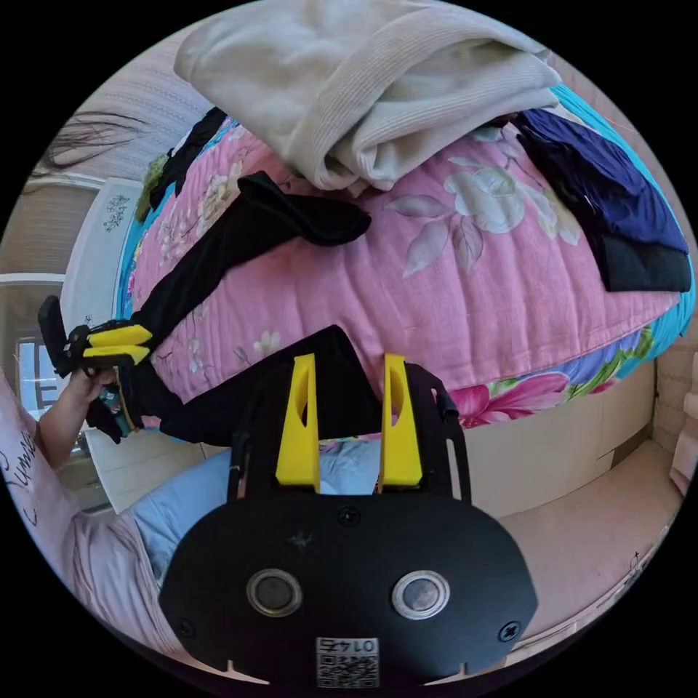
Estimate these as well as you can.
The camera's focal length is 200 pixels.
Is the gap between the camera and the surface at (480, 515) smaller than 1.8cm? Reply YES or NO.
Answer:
NO
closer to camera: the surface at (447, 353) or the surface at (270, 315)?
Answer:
surface at (447, 353)
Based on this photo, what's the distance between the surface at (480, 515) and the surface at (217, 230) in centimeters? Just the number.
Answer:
39.4
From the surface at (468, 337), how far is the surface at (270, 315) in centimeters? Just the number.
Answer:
18.5
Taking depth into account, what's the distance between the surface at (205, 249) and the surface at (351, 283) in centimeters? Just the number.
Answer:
27.7
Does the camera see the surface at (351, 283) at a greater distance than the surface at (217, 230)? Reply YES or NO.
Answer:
NO
